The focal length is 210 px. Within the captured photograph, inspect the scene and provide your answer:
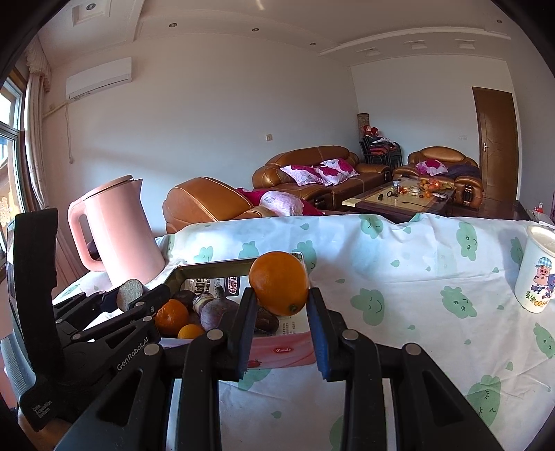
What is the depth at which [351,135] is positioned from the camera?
3.785 metres

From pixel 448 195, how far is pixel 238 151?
2455mm

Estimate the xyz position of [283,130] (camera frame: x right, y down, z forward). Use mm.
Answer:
(49, -1591, 2859)

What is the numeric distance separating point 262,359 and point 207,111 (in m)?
2.705

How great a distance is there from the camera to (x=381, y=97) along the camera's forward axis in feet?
10.867

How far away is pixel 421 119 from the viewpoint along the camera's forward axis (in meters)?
2.918

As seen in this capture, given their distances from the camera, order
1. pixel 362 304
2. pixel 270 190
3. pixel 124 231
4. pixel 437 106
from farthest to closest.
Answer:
pixel 437 106 > pixel 270 190 > pixel 124 231 > pixel 362 304

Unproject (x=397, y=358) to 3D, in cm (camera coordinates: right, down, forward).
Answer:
(4.4, 4.5, 6.2)

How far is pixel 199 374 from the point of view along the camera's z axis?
2.11 inches

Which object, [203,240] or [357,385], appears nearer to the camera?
[357,385]

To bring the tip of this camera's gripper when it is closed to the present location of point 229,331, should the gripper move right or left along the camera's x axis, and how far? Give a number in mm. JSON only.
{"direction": "left", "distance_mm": 22}

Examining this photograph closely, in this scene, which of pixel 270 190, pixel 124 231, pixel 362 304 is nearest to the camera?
pixel 362 304

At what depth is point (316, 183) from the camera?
238.2 cm

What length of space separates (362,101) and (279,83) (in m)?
2.174

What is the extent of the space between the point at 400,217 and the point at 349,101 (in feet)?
11.631

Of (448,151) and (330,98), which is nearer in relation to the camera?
(448,151)

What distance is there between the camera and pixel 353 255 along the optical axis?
307mm

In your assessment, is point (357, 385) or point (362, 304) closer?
point (357, 385)

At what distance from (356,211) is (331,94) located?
9.950ft

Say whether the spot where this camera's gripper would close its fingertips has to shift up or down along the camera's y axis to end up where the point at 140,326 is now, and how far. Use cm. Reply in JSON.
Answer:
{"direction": "down", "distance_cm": 1.9}

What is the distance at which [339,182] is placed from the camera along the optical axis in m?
2.578

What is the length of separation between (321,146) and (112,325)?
349.4cm

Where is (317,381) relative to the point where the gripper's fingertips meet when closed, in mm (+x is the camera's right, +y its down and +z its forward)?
(34, 94, 32)

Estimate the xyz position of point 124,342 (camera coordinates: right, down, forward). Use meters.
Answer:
(-0.087, 0.058, 0.085)

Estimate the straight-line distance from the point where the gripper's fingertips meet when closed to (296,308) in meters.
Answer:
0.021

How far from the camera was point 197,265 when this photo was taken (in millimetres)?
308

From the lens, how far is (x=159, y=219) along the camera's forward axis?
7.004 ft
